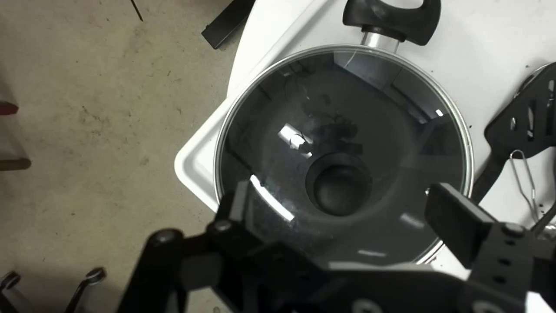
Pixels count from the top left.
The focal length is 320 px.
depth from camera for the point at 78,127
134.3 cm
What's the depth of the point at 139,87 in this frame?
128.5 cm
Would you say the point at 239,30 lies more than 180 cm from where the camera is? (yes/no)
no
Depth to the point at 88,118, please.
133.1 cm
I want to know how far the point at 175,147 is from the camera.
133.0 cm
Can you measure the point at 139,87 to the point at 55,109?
38.3 cm
